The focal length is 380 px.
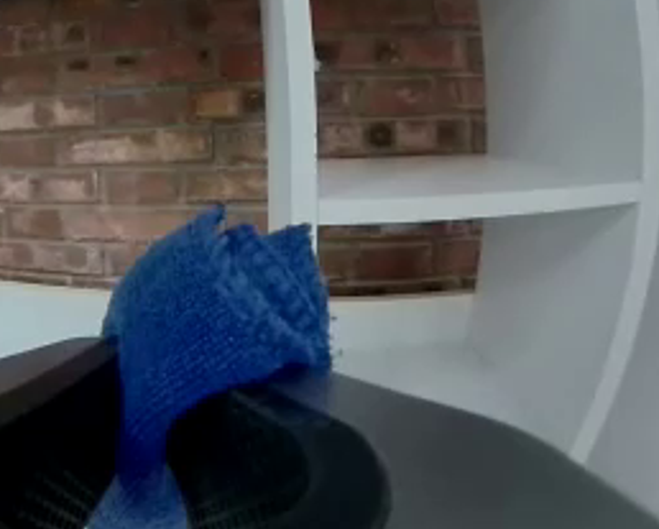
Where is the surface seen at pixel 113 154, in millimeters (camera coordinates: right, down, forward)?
(-296, -149, 473)

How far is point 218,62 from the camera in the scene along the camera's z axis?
0.462 m

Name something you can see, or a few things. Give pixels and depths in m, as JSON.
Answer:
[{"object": "cloth", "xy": [203, 341], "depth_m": 0.078}]

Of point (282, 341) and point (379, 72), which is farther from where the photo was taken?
point (379, 72)

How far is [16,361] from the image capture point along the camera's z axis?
2.78 inches

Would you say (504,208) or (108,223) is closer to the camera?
(504,208)

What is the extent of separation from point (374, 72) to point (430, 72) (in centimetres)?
8.3

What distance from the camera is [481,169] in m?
0.377

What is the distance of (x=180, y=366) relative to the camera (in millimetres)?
78

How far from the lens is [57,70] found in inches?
16.06

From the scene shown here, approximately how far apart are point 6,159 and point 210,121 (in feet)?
1.114

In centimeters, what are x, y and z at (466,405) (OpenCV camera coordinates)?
(15.1, 15.0, 45.5)

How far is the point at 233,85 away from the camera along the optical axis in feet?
1.568

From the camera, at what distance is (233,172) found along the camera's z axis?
1.707 ft

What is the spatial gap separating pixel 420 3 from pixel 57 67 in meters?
0.541

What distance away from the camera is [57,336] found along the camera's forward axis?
46.5 cm

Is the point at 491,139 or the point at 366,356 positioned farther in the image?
the point at 366,356

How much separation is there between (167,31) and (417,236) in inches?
18.33
